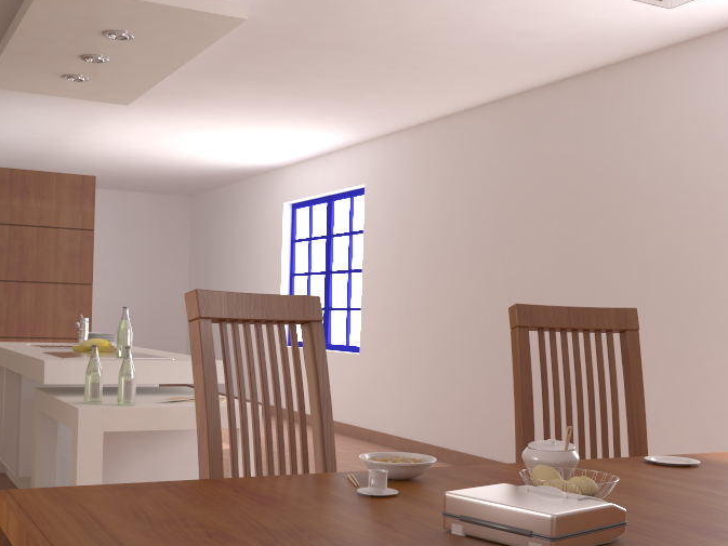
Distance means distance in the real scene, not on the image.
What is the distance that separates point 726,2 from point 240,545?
13.4 ft

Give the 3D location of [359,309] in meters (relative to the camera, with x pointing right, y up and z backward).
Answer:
(-0.04, -0.32, -8.31)

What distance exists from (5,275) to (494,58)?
146 inches

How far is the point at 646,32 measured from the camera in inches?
195

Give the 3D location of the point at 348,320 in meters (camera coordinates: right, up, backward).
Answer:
(-0.14, -0.42, -8.50)

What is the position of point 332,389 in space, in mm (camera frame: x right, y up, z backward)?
(-279, -1039, -8479)

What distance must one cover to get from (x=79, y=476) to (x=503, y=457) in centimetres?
338

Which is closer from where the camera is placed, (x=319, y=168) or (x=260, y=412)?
(x=260, y=412)

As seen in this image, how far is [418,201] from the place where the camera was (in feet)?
24.1

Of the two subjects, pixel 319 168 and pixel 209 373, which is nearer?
pixel 209 373

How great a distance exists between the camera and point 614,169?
216 inches

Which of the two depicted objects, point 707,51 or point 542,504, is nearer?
point 542,504

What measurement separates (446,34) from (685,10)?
1.17m

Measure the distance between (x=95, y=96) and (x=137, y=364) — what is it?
2.56 metres

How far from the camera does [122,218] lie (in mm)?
11869

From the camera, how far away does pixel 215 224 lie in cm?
1141

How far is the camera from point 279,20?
4.88m

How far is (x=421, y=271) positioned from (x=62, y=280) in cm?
264

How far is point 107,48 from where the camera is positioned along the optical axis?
4.95 m

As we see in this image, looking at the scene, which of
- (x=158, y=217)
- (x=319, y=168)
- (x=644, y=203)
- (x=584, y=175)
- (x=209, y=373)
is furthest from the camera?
(x=158, y=217)

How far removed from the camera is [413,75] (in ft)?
19.4

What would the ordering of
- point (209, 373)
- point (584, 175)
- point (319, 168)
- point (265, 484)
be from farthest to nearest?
point (319, 168) > point (584, 175) > point (209, 373) > point (265, 484)

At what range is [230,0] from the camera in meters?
4.60
